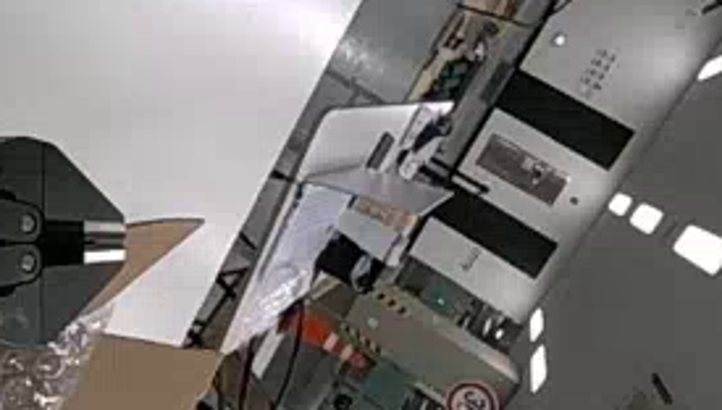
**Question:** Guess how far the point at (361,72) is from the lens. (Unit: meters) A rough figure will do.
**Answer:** 3.35m

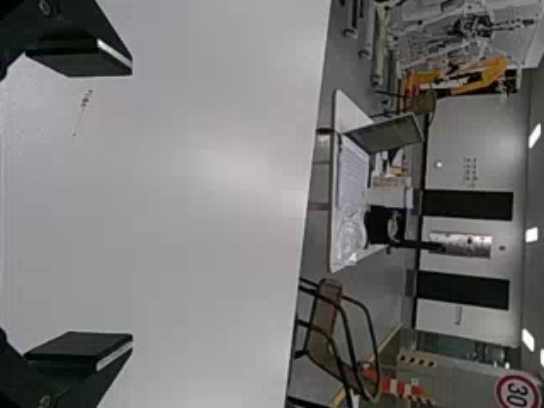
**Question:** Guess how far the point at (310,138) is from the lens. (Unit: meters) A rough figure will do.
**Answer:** 0.71m

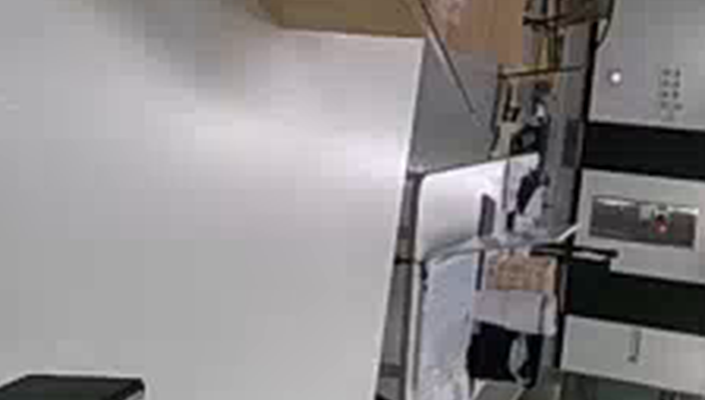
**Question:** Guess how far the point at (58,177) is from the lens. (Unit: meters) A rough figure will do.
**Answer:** 0.36m

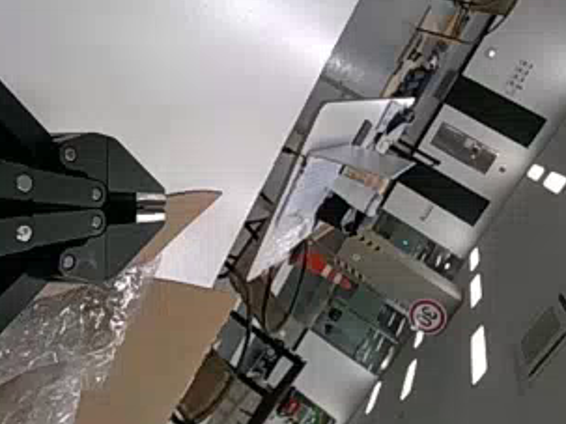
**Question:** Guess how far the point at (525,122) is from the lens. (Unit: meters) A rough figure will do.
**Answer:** 8.63m

